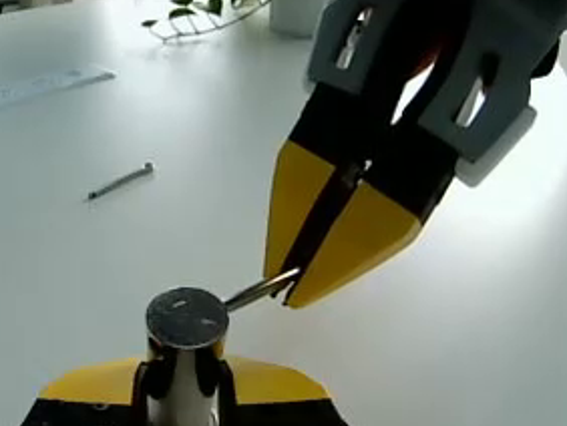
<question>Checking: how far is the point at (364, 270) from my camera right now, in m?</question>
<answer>0.126</answer>
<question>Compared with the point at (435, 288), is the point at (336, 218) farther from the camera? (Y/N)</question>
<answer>N</answer>
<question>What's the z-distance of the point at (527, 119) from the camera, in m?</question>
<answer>0.110</answer>
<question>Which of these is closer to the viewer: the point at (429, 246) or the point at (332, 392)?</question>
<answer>point at (332, 392)</answer>
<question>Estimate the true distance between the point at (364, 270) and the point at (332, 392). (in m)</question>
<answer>0.062</answer>
